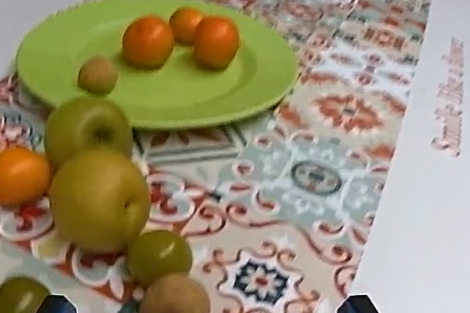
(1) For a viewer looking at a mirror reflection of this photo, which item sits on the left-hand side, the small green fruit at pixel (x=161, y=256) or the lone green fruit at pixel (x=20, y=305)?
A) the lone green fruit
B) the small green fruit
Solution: B
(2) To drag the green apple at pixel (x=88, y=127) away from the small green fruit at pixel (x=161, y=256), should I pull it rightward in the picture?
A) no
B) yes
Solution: A
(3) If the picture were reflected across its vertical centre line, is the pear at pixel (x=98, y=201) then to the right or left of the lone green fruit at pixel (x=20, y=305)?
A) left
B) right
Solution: A
